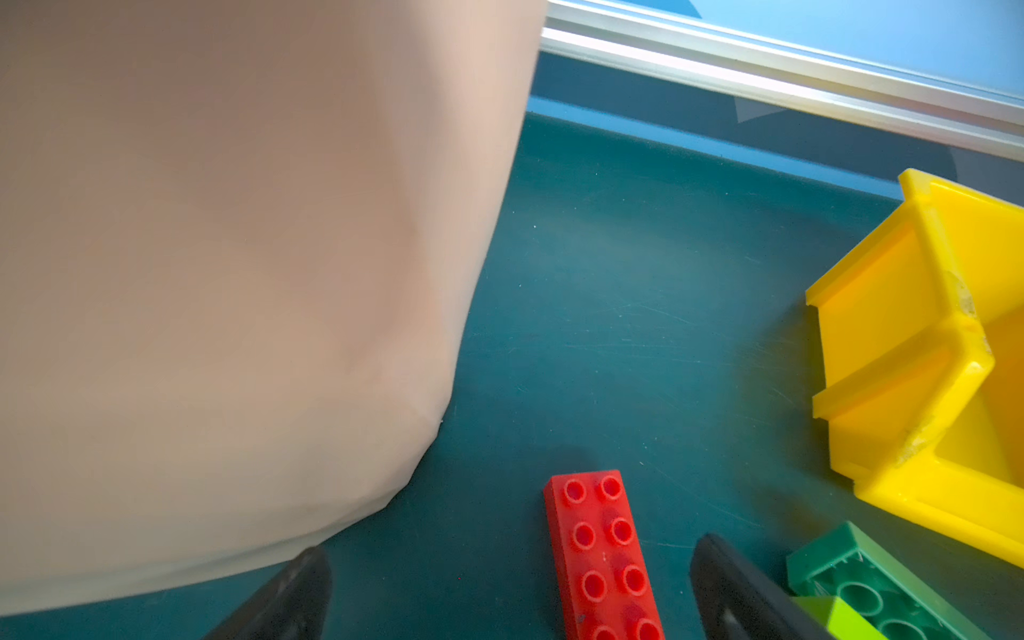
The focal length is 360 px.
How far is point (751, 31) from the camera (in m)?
0.283
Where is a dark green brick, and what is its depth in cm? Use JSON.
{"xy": [864, 582], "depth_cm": 13.7}
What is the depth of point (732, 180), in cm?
32.7
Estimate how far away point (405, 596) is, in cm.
14.0
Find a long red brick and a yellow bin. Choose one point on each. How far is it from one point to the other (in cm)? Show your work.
Long red brick: pixel (601, 553), depth ≈ 14.0 cm
Yellow bin: pixel (931, 360), depth ≈ 15.1 cm
Difference across the image ≈ 15.9 cm
Depth difference = 15.1 − 14.0 = 1.1 cm
Distance = √(difference across the image² + depth difference²) = √(15.9² + 1.1²) = 15.9 cm
